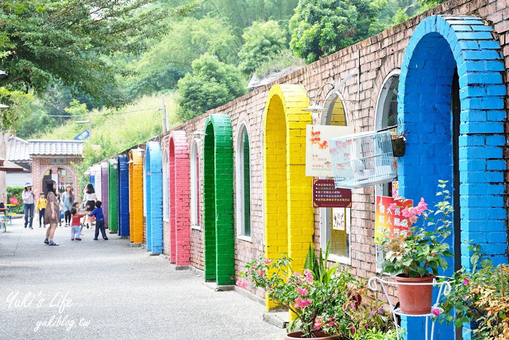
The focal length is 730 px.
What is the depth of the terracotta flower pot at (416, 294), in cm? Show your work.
Endpoints: (393, 278), (434, 278)
Physical span ≈ 27.1 cm
Span in pixels = 434 - 393 = 41 px
Depth = focal length · physical span / span in pixels = 730 · 27.1 / 41 = 482.5 cm
